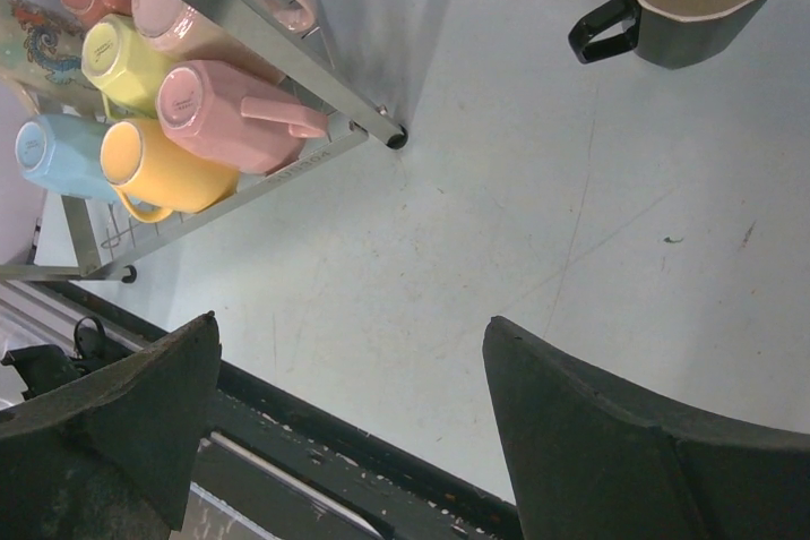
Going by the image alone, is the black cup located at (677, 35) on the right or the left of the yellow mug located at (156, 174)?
right
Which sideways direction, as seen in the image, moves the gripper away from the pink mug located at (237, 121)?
right
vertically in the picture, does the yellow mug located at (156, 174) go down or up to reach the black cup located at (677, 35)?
up
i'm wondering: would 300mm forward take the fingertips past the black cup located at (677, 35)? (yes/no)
Yes.
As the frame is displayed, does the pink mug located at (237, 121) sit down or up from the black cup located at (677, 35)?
down
